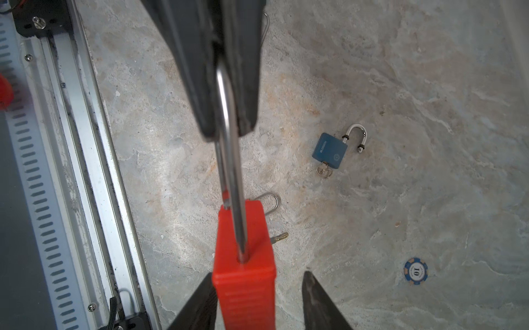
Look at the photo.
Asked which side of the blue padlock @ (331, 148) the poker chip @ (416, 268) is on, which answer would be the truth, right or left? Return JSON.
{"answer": "right"}
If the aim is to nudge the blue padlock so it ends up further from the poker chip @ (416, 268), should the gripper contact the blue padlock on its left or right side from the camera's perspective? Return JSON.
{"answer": "right"}
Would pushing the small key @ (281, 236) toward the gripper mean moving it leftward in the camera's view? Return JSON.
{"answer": "yes"}
